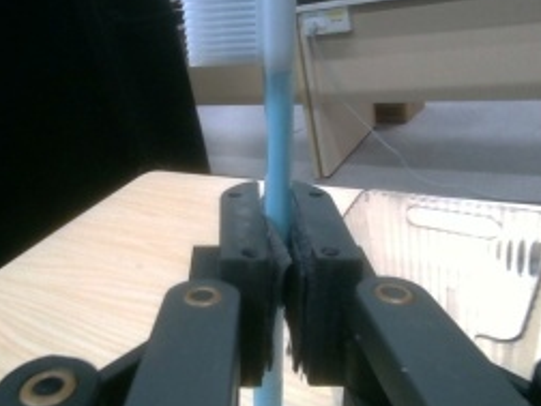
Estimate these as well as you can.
**Depth reading at the point at (505, 166) in m?**
1.8

**Quick one: the box at (462, 263) nearer the lens than the point at (357, 258)? Yes or no?**
no

**Quick one: depth of the point at (37, 177) in m?**
1.4

**Need depth of the point at (54, 205) from the camera. [m]**
1.4

**Which is farther away in this picture, the point at (357, 276) or the point at (496, 177)?**
point at (496, 177)

**Which one is farther, camera-wise: the point at (104, 76) or the stick at (278, 93)?**
point at (104, 76)

